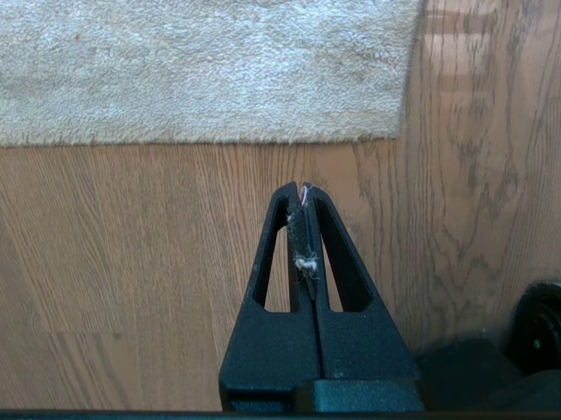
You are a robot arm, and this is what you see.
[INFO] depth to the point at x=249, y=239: 48.2 centimetres.
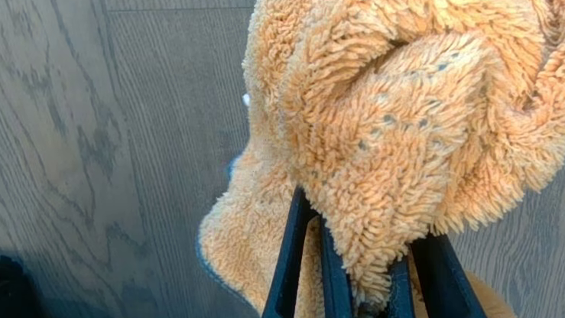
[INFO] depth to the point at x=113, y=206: 46.9 centimetres.
